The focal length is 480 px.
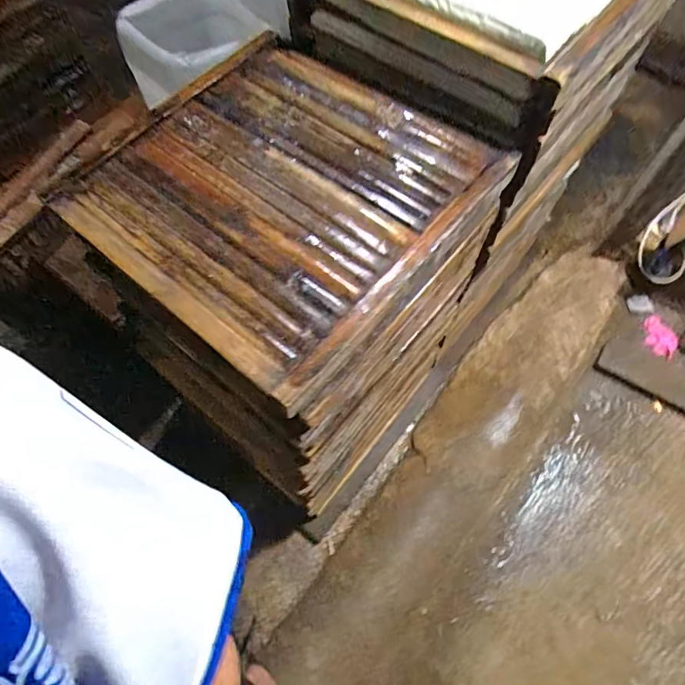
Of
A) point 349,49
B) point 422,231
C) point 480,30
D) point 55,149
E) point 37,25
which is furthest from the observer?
point 37,25

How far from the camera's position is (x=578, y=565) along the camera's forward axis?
1251 millimetres

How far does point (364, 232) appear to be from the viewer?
72.7 centimetres

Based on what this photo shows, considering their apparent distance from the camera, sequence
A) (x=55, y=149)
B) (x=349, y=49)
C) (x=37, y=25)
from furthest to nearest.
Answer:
(x=37, y=25)
(x=55, y=149)
(x=349, y=49)

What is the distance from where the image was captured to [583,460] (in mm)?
1375

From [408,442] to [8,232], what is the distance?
1205mm

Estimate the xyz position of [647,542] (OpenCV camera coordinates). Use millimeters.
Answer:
(814, 534, 1277)

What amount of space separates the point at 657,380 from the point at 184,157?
146.6 centimetres

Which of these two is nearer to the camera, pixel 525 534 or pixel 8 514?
pixel 8 514

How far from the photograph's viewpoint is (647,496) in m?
1.33

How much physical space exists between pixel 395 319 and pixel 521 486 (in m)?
0.82

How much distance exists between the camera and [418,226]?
0.72m

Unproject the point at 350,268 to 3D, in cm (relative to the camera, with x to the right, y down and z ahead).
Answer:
(1.2, -10.7, 69.2)

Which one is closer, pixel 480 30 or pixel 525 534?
pixel 480 30

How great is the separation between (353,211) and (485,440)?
33.78 inches

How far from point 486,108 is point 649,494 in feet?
3.75

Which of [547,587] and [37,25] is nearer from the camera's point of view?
[547,587]

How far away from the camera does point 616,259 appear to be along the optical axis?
152.5 centimetres

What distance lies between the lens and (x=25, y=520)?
17.9cm

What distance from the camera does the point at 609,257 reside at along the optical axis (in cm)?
153.7

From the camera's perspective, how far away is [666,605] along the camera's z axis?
1207mm

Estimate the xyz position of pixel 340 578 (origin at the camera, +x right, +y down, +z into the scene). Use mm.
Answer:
(-4, 610, 1240)

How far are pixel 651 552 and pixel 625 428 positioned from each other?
0.34 meters
